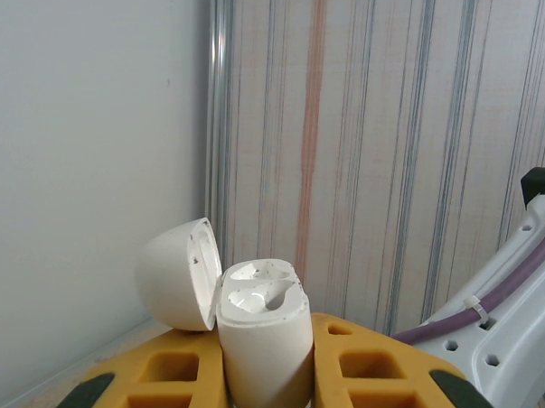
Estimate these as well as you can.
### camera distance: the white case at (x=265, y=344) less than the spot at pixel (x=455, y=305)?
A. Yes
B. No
A

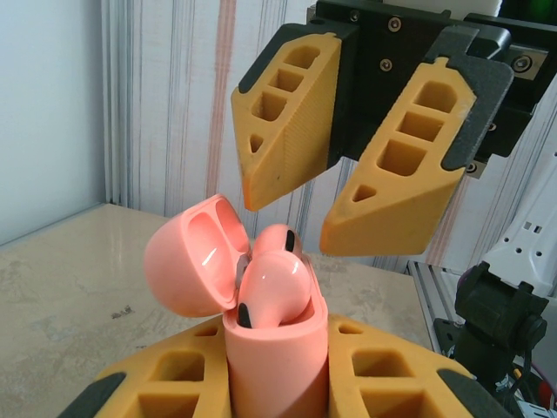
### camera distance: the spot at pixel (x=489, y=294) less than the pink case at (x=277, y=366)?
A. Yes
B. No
B

